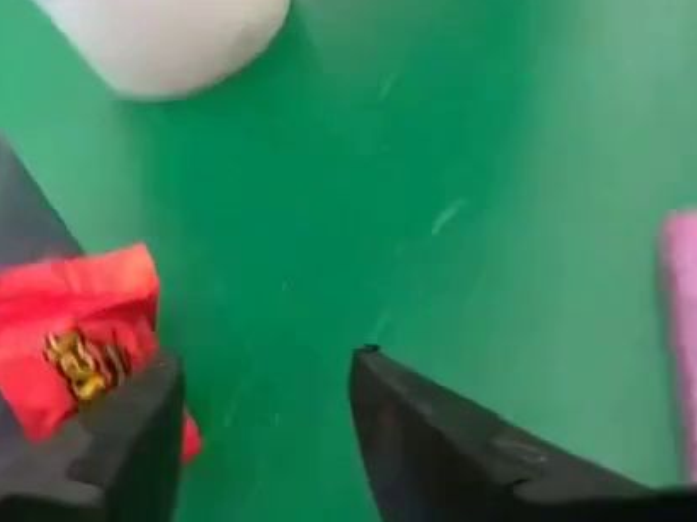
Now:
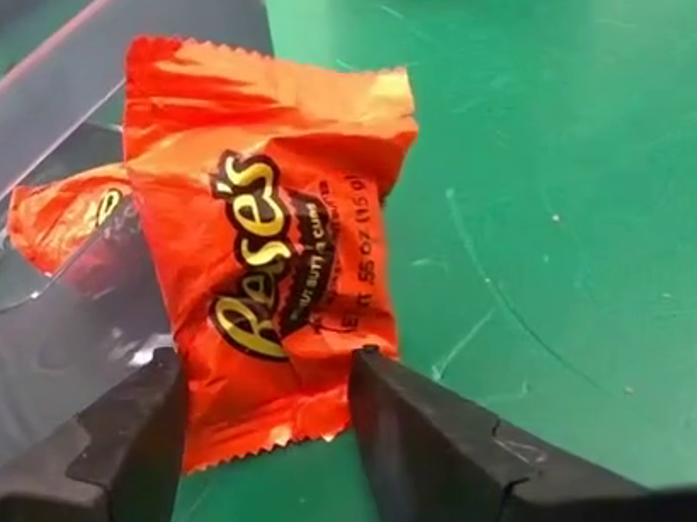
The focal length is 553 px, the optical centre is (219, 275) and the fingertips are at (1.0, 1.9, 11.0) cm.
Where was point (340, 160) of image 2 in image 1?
[120, 313]
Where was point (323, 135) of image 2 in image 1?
[105, 305]
